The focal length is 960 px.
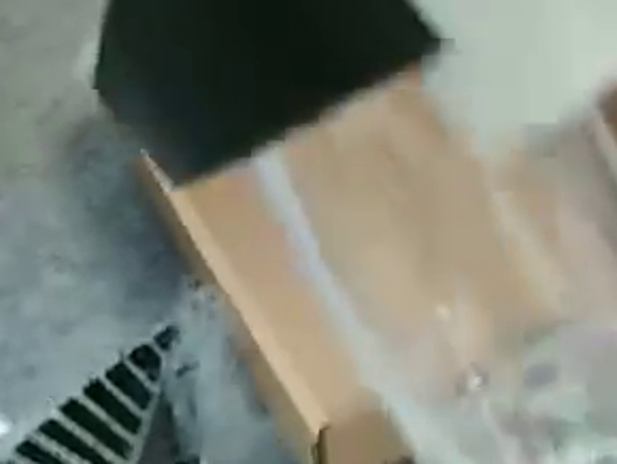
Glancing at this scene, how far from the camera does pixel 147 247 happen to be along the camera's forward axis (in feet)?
1.11

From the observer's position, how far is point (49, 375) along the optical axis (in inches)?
12.03

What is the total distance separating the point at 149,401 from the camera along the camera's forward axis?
11.6cm

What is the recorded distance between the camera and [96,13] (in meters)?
0.42

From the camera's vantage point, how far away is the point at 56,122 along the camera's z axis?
1.237ft

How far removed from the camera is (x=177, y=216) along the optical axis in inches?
11.66

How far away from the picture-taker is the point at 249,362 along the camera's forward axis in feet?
0.93

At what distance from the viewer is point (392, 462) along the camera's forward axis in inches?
11.26

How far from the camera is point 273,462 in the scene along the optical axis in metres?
0.29
